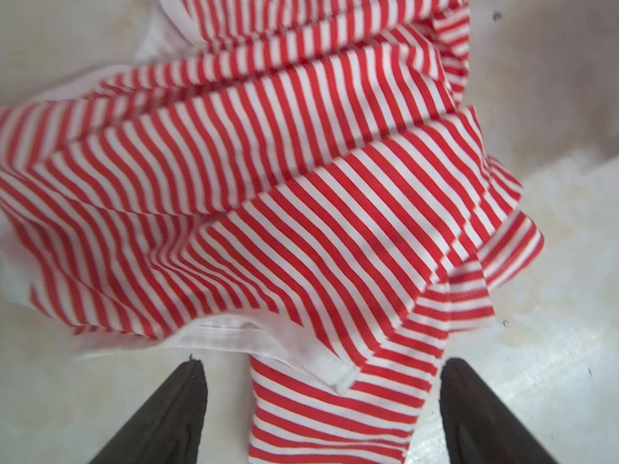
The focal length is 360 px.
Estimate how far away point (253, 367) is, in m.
0.210
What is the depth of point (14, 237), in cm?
21.8
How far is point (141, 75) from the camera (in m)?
0.229
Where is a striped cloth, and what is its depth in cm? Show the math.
Position in the image: (257, 194)
Opposite edges: (156, 13), (407, 447)
Apparent size = sqrt((407 - 156)^2 + (447 - 13)^2) = 501 px
Physical size: about 32.2 cm
Distance from the camera = focal length * physical size / apparent size = 360 * 32.2 / 501 = 23.1 cm
